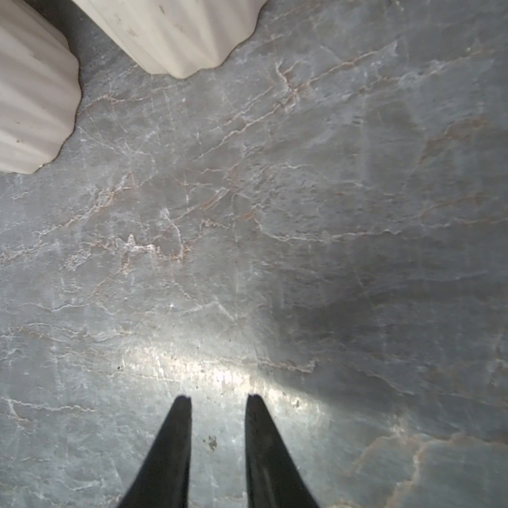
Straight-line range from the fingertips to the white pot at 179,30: 5in.
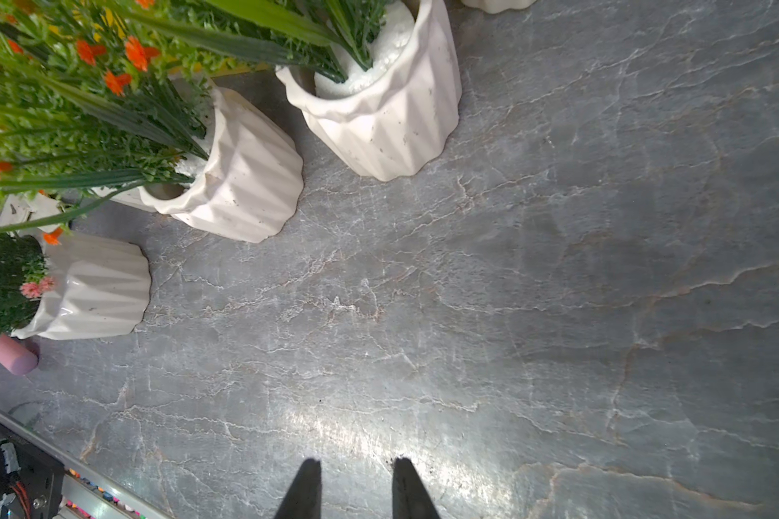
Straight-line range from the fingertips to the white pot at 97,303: 11in.
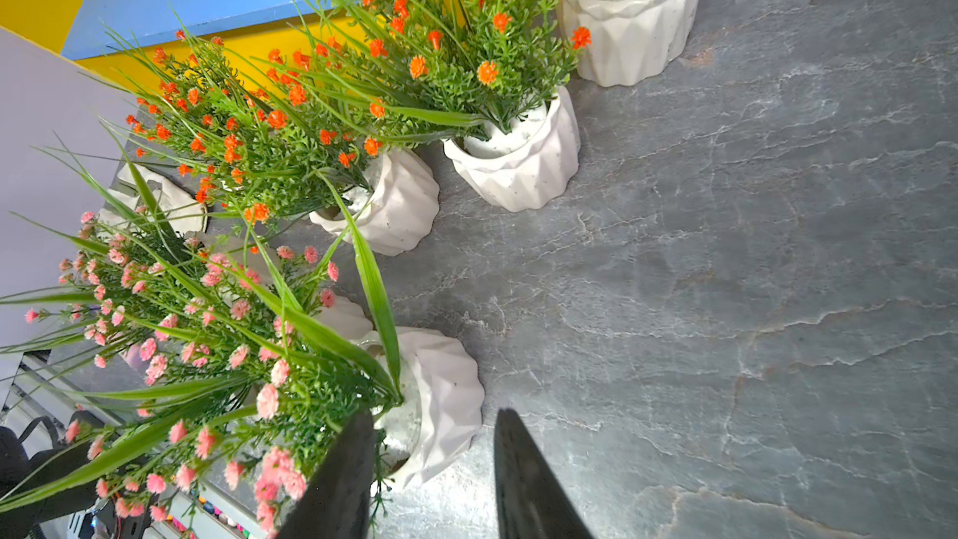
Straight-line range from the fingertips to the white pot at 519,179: 7in.
